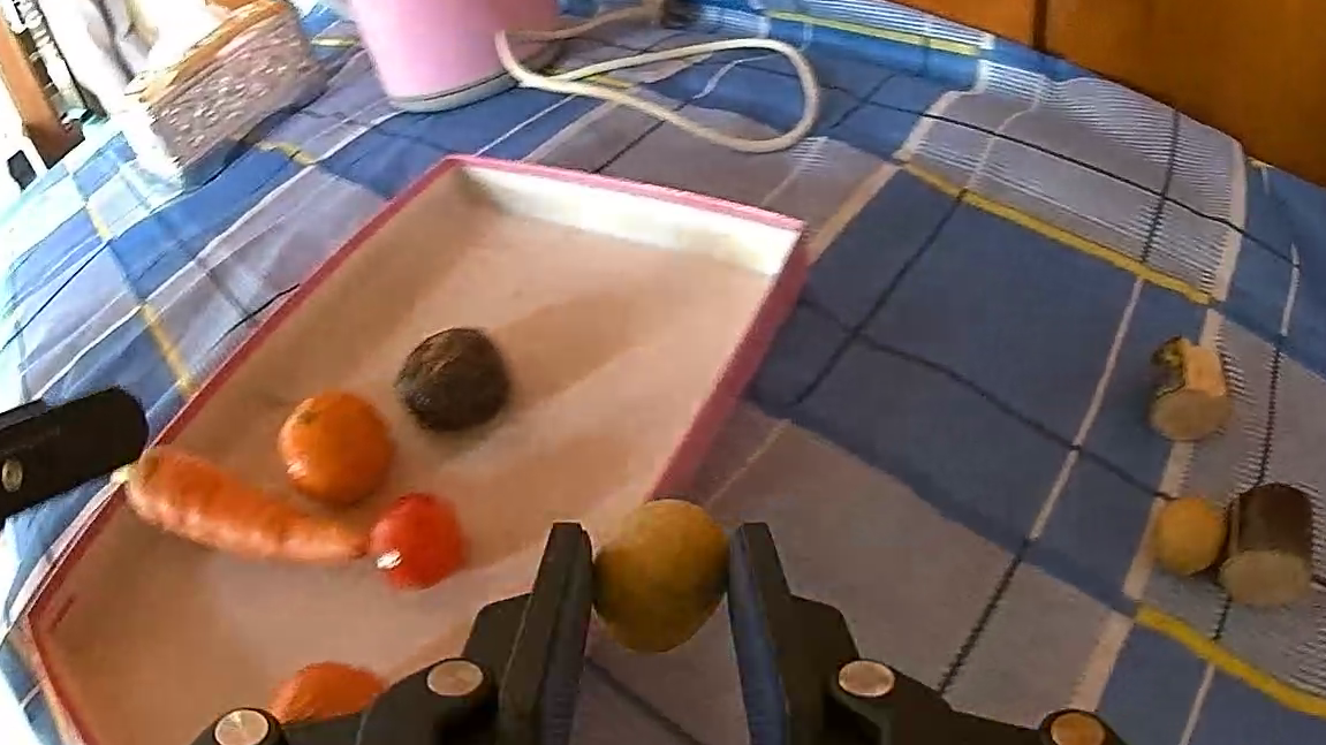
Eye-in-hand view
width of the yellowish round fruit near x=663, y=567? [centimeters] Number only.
2.6
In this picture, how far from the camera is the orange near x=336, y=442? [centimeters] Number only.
22.0
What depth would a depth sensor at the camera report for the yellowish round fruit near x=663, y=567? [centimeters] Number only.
11.4
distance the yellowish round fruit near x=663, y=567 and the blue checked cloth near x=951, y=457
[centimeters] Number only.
14.7
